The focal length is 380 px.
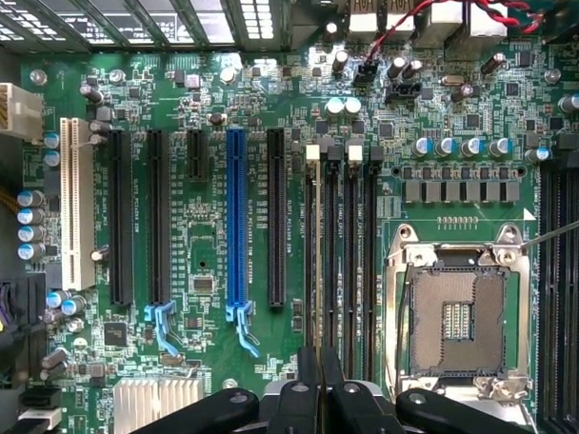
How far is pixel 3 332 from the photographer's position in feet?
0.486

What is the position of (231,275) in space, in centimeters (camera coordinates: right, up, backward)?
(-3.0, -3.0, -19.4)

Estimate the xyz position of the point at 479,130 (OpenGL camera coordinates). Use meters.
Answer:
(0.101, 0.046, -0.199)

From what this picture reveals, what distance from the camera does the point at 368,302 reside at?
19.9 cm

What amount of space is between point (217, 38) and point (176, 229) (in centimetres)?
10.0

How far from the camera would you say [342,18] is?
0.631 ft

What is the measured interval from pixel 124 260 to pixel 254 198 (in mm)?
76

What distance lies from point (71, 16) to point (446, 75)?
0.202 metres

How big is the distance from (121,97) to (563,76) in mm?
236

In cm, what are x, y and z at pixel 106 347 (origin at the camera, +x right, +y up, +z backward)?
(-10.0, -7.1, -20.2)

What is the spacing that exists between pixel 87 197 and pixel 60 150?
0.026 meters

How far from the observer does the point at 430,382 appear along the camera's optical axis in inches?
7.81

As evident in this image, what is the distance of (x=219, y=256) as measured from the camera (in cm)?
20.1

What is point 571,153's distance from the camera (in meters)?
0.182

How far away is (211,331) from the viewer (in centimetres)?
20.1

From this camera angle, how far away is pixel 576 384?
0.198 m

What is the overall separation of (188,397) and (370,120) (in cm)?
17.5

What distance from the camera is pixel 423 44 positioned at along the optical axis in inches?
7.60
